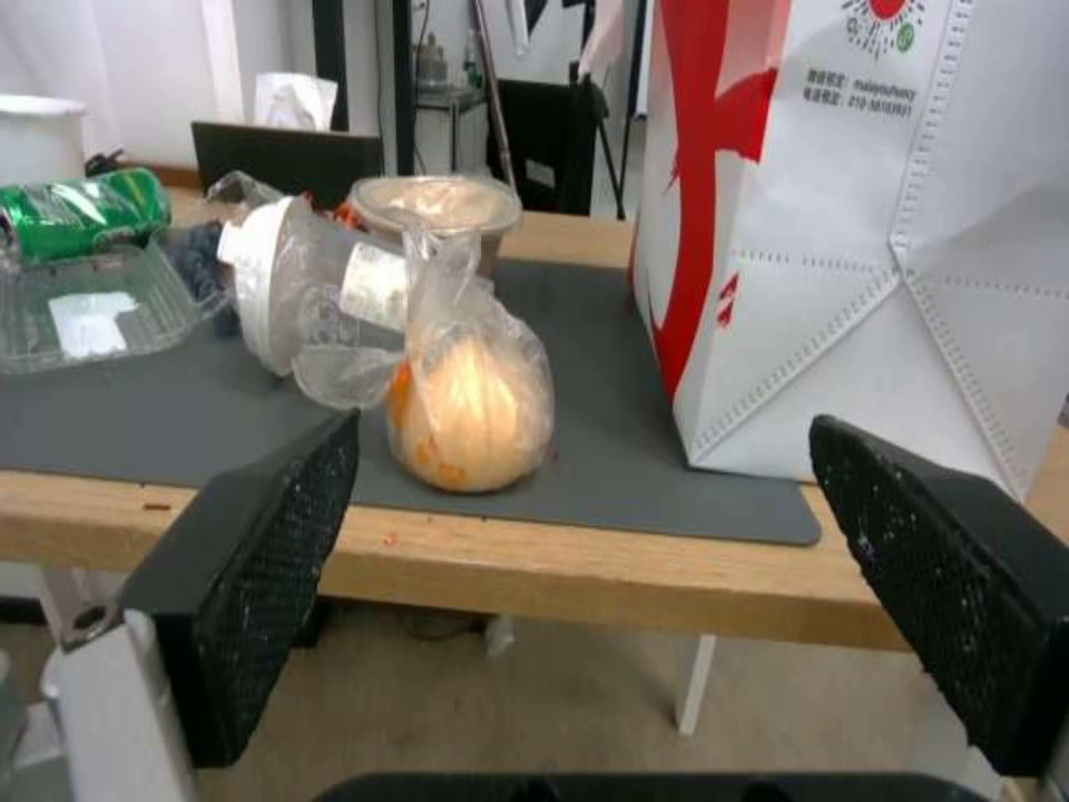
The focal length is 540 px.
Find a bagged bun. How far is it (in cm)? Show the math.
Location: (473, 406)
Edge pixels: (406, 354), (553, 386)
Span in the image = √((553 - 406)² + (386 - 354)²) = 150 px
Real span ≈ 7.9 cm
Depth = focal length · real span / span in the image = 540 · 7.9 / 150 = 28.4 cm
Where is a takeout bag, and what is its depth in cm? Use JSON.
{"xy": [869, 224], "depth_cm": 26.4}
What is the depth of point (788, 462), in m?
0.305
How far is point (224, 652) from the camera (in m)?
0.072
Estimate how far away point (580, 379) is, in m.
0.396
